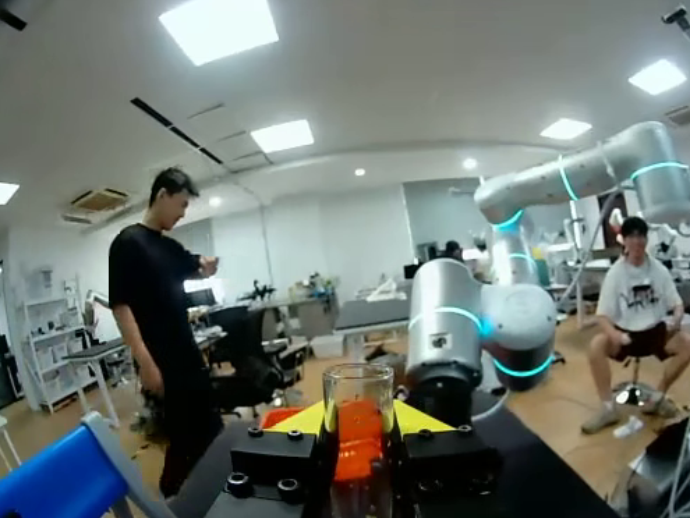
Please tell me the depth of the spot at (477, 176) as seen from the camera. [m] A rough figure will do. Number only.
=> 5.19
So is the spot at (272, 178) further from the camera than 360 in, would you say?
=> No
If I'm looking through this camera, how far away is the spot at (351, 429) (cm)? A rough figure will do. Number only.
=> 9
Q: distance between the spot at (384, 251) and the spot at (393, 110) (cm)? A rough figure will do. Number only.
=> 280
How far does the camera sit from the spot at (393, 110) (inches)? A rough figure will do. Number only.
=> 110
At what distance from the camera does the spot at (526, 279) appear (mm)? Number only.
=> 452
